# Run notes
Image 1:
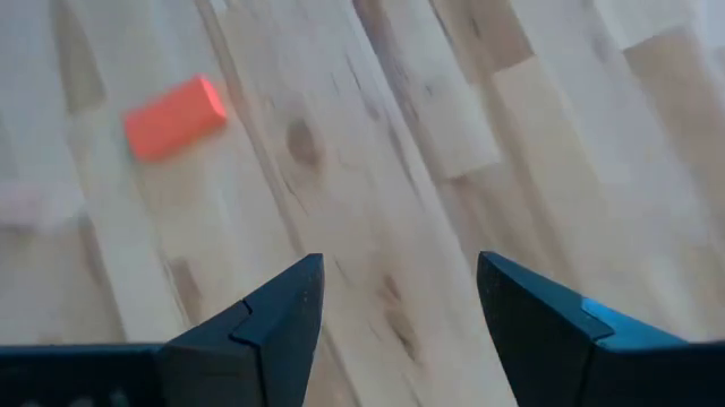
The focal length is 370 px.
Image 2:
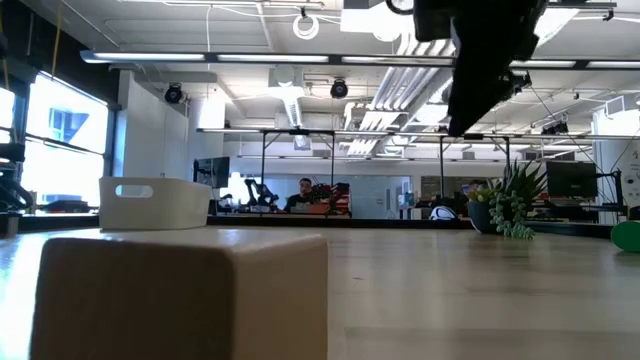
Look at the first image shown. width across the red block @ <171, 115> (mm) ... 35
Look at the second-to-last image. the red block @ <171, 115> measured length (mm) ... 65
